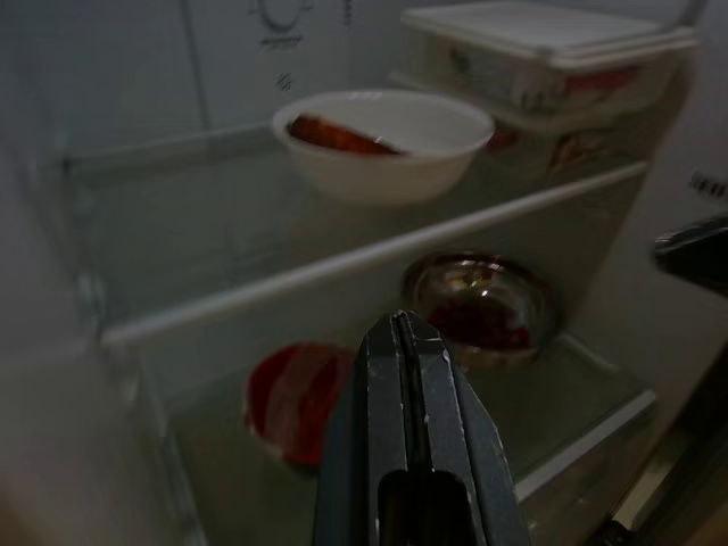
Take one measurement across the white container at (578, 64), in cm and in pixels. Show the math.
Physical size ≈ 18.3 cm
Edges: (418, 40), (670, 78)
Size in the image = √((670 − 418)² + (78 − 40)²) = 255 px
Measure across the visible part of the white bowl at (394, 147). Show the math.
Physical size ≈ 11.3 cm
Edges: (288, 147), (481, 147)
Size in the image = 481 − 288 = 193 px
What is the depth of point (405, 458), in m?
0.067
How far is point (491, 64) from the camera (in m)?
0.315
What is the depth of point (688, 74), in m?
0.340
